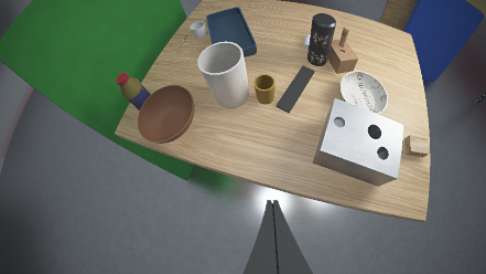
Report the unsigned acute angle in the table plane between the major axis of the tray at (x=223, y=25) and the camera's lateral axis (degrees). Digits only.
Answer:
76
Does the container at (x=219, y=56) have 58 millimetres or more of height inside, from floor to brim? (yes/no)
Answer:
yes
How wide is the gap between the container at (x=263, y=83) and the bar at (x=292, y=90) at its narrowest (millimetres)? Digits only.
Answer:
13
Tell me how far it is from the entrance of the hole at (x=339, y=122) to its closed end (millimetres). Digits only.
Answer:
11
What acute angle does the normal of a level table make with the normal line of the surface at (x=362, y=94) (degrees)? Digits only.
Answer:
0
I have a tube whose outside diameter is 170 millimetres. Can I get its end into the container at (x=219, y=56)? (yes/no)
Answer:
no
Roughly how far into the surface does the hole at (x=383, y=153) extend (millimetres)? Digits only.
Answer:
31
